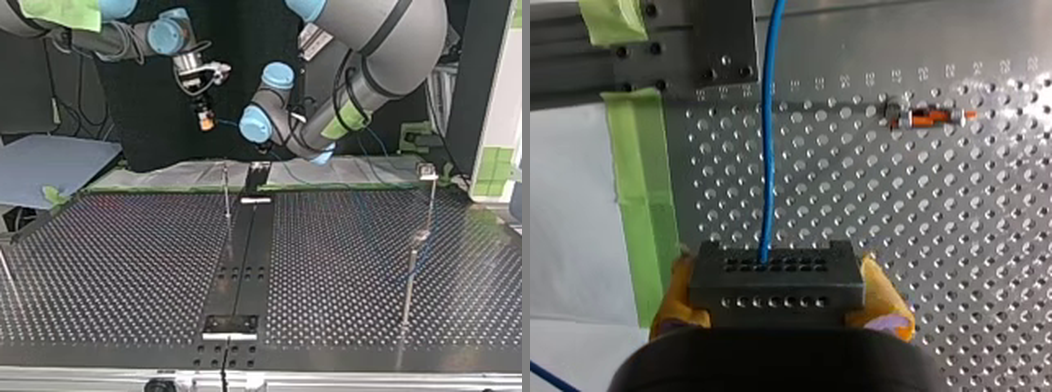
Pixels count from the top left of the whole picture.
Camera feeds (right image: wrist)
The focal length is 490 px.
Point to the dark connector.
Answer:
[775,283]

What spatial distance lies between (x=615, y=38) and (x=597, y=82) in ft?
0.137

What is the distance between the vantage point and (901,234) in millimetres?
417

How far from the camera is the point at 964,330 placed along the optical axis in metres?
0.430

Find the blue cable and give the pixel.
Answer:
[767,147]

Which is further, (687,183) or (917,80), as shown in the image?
(687,183)

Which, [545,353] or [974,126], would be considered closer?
[974,126]

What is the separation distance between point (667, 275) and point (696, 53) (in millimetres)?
197

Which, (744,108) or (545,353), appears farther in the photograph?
(545,353)

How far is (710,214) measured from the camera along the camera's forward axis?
1.411ft

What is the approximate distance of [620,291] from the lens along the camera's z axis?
452 millimetres

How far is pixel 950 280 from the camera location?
0.421 metres

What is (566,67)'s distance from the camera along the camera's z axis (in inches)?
16.59

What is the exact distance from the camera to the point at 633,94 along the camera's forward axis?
41.3 cm

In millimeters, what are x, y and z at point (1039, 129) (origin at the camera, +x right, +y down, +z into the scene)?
(191, -51, 391)

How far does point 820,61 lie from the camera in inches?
15.59

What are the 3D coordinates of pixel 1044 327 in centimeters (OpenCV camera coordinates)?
(21.2, 11.0, 42.2)

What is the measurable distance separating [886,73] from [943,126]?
0.200 feet

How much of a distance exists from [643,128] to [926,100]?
23.6 centimetres
